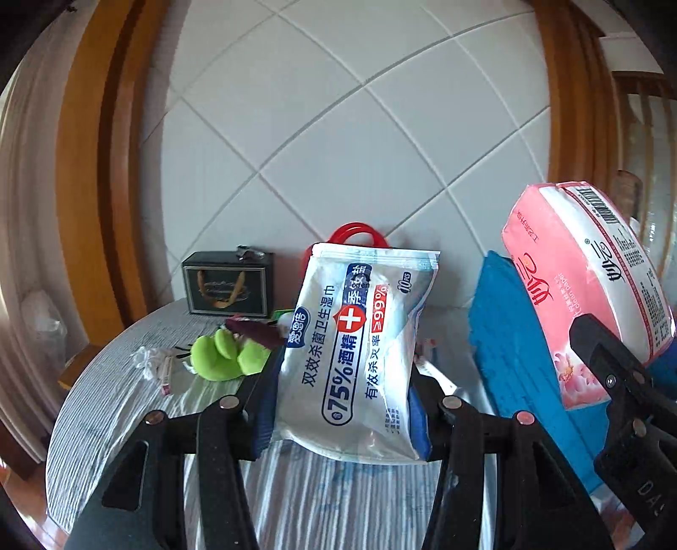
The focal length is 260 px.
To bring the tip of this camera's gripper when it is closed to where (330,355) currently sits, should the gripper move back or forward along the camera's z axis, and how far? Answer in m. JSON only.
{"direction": "back", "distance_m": 0.032}

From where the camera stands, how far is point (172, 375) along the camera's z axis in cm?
49.8

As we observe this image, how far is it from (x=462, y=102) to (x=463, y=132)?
11.3cm

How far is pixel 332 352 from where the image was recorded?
0.099 meters

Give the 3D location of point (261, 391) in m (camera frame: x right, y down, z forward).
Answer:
(-0.026, 0.036, 0.080)

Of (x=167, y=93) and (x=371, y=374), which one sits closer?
(x=371, y=374)

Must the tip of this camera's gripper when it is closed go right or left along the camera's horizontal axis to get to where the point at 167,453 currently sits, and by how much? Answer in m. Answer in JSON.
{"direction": "left", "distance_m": 0.048}

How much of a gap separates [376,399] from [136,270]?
912mm

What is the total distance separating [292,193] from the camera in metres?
0.739

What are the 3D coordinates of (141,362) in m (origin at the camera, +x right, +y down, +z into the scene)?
(-0.494, 0.192, 0.495)

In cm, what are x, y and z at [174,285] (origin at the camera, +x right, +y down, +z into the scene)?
(-60.5, -0.2, 82.9)

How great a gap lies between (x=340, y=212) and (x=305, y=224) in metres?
0.112

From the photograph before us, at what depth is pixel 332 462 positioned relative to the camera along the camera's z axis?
37.8 centimetres

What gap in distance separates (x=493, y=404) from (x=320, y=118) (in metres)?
0.887

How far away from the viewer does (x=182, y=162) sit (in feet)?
2.155

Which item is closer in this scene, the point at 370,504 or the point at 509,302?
the point at 370,504

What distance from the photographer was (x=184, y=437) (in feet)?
0.197

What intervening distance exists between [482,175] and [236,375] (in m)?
0.952

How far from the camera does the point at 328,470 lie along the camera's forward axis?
364 millimetres

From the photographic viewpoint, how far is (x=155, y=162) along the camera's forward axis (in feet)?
2.099

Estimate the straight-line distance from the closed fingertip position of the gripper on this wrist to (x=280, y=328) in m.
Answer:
0.469

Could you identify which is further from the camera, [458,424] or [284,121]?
[284,121]

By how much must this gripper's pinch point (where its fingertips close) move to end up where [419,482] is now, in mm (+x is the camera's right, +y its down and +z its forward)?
(142, 303, 208)

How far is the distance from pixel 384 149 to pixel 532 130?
25.20 inches

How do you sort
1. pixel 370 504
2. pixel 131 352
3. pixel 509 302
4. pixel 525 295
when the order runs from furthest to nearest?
1. pixel 131 352
2. pixel 509 302
3. pixel 525 295
4. pixel 370 504

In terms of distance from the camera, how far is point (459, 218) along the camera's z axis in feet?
2.630

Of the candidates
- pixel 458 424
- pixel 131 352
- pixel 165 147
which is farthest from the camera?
pixel 165 147
